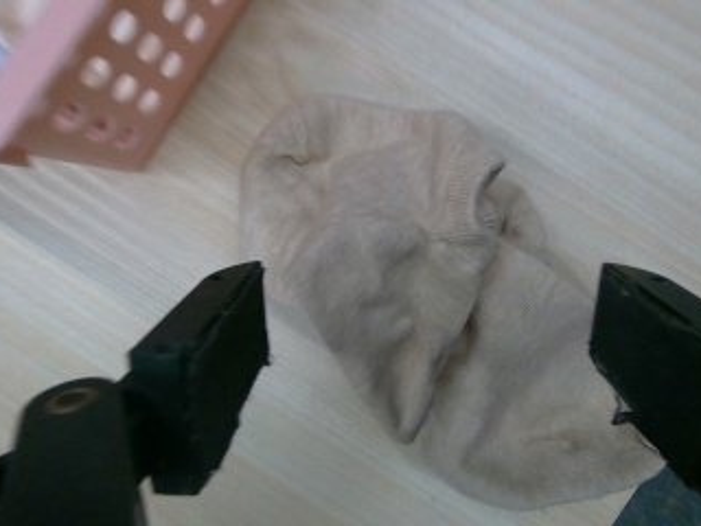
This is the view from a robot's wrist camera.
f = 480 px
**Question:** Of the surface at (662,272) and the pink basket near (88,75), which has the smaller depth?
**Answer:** The pink basket near (88,75)

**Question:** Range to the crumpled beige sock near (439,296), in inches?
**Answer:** Around 6.9 in

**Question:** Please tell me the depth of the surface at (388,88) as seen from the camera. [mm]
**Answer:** Around 184 mm

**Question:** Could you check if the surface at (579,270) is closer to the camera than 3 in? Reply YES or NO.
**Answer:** NO

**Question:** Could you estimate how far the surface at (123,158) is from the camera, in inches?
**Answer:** Around 7.0 in

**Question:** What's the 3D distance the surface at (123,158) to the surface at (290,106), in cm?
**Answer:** Around 6.3 cm

